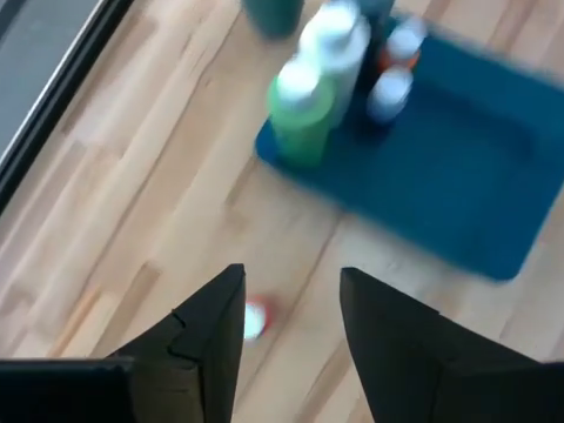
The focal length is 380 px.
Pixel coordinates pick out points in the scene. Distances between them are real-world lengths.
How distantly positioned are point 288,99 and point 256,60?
203 mm

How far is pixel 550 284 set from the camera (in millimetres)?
385

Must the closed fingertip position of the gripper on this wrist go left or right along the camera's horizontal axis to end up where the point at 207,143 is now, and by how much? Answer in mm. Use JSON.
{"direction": "left", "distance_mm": 88}

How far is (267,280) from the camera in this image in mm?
401

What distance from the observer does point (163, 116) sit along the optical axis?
1.417 feet

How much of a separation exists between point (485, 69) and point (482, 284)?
20.7 cm

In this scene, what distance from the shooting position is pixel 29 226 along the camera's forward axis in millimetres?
424

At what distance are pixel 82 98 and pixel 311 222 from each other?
310mm

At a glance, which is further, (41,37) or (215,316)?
(41,37)

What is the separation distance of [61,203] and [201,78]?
21.8cm

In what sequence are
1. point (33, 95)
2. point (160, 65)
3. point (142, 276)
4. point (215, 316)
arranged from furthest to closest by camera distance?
point (33, 95) → point (160, 65) → point (142, 276) → point (215, 316)

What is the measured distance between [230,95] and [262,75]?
0.042m

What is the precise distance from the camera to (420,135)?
1.353 ft

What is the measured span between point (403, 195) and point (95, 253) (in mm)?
342

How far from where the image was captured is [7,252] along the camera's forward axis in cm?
42.1

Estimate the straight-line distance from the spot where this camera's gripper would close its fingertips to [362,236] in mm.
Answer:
303

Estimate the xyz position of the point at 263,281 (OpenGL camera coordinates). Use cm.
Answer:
(-2.0, -7.4, -40.1)

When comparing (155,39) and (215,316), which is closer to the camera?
(215,316)

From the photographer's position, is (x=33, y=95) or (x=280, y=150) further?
(x=33, y=95)

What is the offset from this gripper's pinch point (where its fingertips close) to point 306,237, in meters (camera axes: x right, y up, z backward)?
(0.021, -0.008, -0.295)

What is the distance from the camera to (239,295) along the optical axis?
8.9 centimetres

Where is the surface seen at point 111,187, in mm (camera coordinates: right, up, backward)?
(-197, 28, -425)

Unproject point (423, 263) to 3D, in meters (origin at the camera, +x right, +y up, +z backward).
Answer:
(0.143, -0.053, -0.395)

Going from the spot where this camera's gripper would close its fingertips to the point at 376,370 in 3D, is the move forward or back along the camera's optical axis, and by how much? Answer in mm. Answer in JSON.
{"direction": "back", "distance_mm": 27}

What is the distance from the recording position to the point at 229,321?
0.079 metres

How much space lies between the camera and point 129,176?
425 millimetres

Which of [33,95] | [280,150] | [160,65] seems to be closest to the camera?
[280,150]
